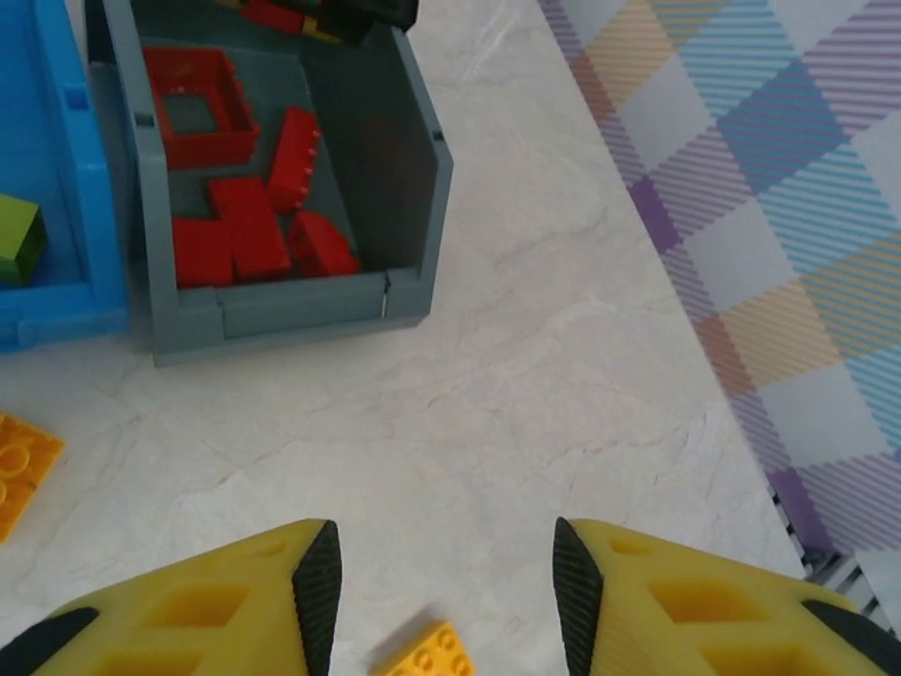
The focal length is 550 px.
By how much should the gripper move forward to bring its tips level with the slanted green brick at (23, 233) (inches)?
7.3
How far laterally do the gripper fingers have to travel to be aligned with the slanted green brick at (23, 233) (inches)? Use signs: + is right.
-7.8
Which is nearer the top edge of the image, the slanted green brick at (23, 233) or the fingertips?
the slanted green brick at (23, 233)
